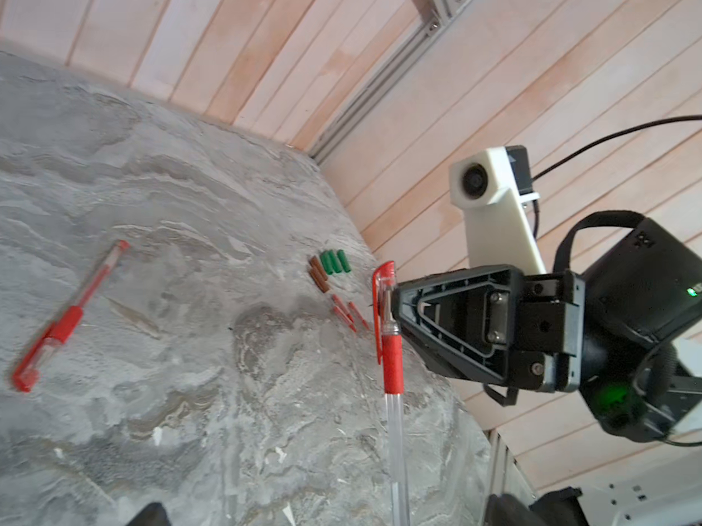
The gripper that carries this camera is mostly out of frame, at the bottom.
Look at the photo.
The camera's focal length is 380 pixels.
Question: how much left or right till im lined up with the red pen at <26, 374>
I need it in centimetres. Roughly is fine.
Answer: left 18 centimetres

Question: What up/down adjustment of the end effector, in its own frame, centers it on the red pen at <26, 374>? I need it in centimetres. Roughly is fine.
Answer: down 5 centimetres

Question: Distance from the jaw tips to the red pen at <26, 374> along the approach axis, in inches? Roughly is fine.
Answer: 5 inches

